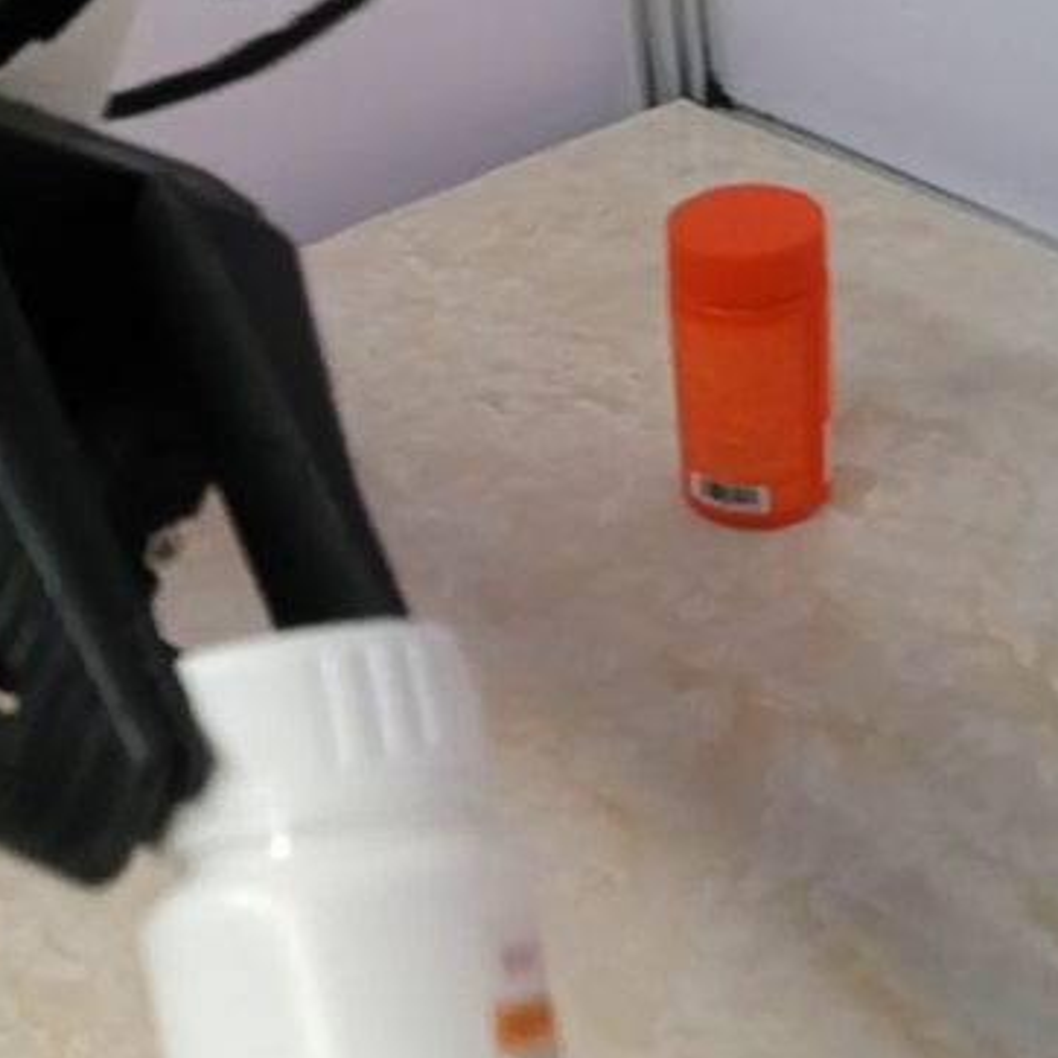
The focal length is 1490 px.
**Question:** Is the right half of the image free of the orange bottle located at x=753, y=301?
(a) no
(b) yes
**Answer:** a

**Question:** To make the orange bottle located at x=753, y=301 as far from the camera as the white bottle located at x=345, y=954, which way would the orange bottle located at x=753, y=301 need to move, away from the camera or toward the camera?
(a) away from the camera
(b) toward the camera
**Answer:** b

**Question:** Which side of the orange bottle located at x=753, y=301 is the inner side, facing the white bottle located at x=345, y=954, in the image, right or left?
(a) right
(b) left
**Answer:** b

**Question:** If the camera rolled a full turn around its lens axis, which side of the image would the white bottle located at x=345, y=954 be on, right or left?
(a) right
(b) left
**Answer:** b

